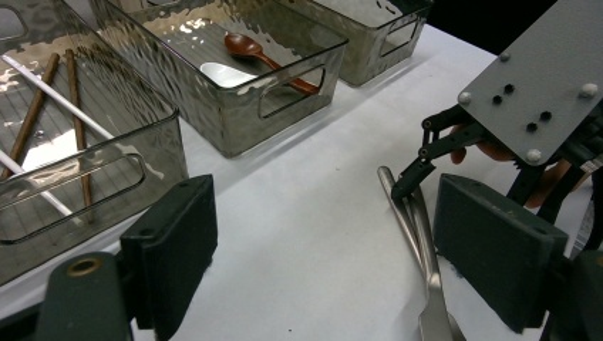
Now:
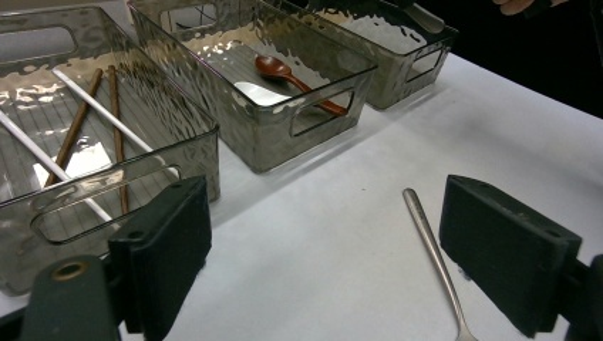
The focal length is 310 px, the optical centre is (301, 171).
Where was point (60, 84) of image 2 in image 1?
[12, 71]
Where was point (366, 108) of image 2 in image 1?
[340, 85]
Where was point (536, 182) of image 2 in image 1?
hidden
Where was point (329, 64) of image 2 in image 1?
[300, 40]
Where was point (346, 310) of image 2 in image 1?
[319, 291]
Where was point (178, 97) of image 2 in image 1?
[136, 81]
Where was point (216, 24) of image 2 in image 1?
[182, 1]
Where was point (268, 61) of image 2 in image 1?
[237, 40]
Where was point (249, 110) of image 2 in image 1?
[212, 92]
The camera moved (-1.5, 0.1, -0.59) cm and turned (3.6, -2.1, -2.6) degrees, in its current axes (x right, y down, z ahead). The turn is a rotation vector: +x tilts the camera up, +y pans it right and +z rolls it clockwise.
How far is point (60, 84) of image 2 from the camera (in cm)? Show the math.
Same point in image 1: (12, 71)
Lens distortion: small
Without the rotation = (12, 71) rotated by (-3.6, 2.1, 2.6) degrees = (42, 83)
Disparity in x = 42 - 60 = -18 px
Pixels from centre = 42 - 301 = -259 px
Depth = (focal length * move right - pixels from centre * move ahead) / disparity = (310 * (-1.5) - (-259) * (-0.59)) / (-18) = (-465 - 152.81) / (-18) = -617.81 / (-18) = 34.3 cm
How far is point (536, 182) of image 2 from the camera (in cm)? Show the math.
Same point in image 1: hidden, so can't triangulate
Depth ~ 33.9 cm
